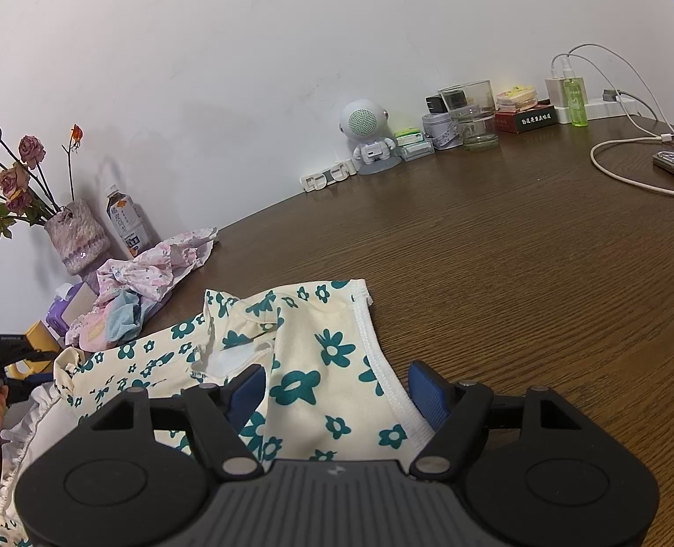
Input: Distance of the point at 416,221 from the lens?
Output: approx. 0.325 m
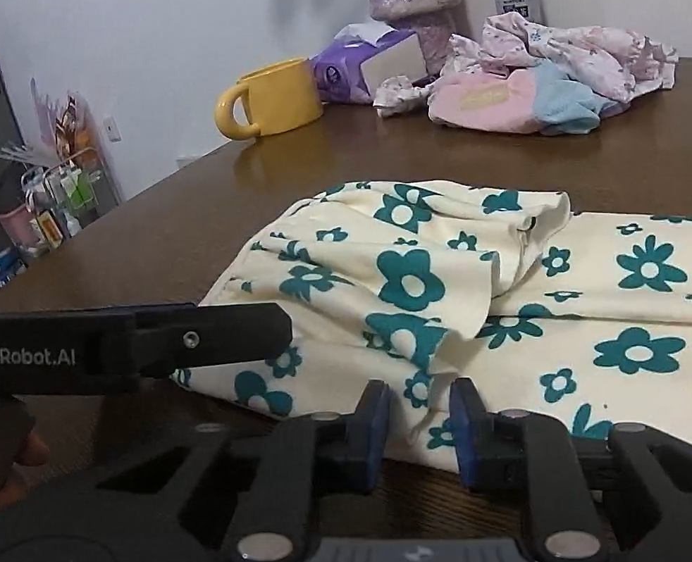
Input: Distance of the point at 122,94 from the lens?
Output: approx. 1.437 m
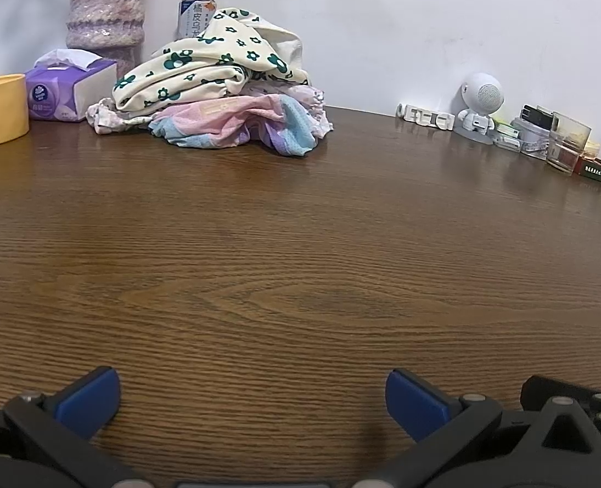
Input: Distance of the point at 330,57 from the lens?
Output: approx. 0.688 m
